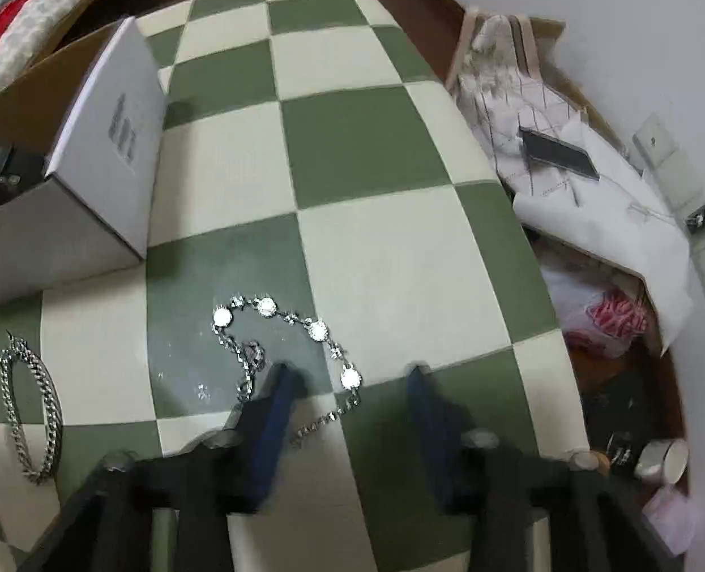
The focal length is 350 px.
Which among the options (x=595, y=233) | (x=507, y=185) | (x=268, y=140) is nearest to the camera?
(x=268, y=140)

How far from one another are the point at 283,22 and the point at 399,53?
9.9cm

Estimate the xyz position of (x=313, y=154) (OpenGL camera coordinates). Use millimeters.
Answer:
(-19, 64, -162)

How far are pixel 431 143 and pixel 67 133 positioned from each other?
16.4 cm

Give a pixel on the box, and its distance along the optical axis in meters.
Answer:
(86, 168), 0.093 meters

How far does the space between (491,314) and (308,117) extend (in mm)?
135

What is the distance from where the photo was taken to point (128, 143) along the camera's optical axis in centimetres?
12.5

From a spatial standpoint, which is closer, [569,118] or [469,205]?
[469,205]

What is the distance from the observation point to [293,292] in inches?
5.44

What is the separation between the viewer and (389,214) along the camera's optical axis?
0.496 feet

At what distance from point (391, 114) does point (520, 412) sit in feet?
0.525

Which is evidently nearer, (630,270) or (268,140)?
(268,140)

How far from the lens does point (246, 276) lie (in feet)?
0.460

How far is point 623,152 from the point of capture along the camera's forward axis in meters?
0.486

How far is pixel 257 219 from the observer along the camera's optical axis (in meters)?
0.149

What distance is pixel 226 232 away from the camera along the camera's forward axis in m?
0.147

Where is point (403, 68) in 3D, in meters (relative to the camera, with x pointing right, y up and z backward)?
(0.033, 0.138, -0.189)

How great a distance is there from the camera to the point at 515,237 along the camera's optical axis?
0.149 m
